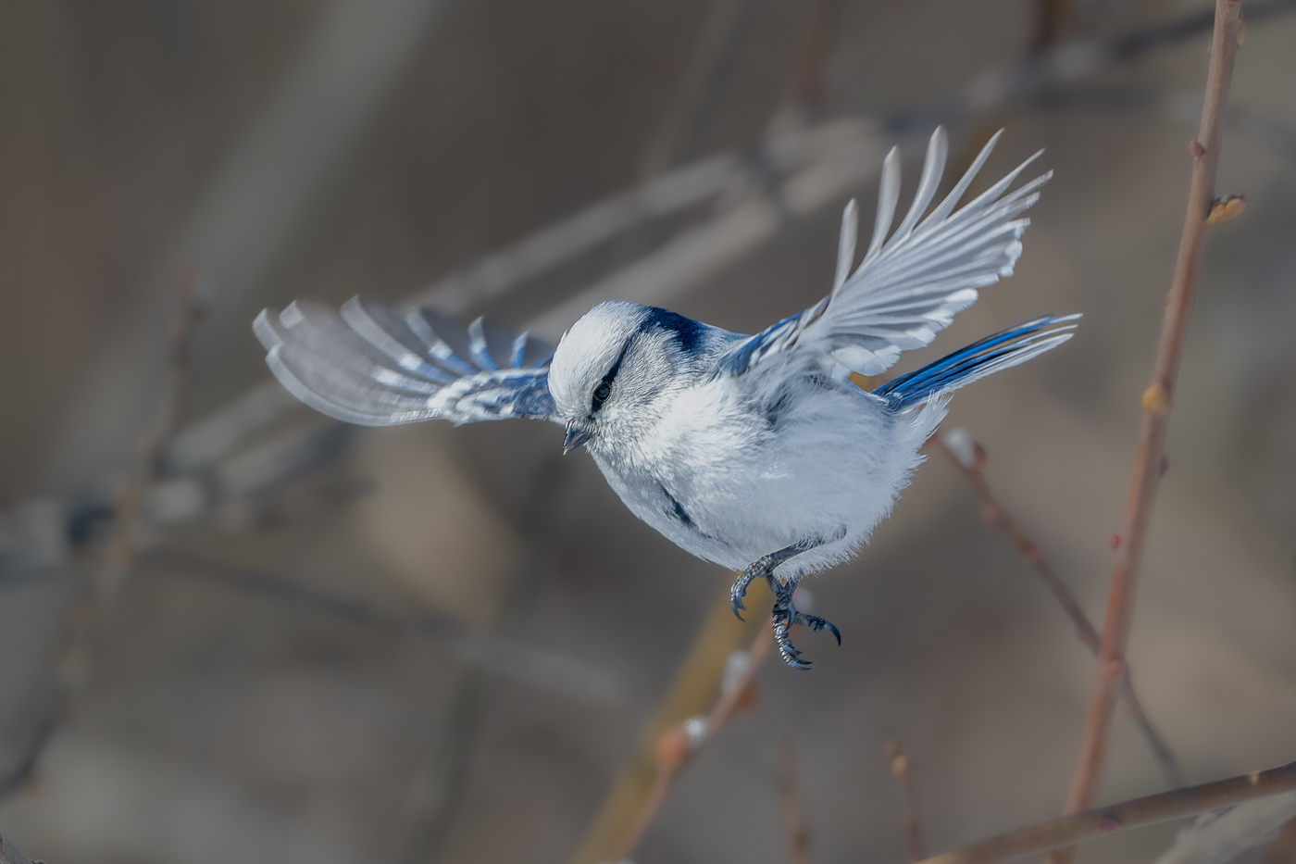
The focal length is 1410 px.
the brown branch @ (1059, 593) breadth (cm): 0.4
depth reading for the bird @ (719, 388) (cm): 29.6
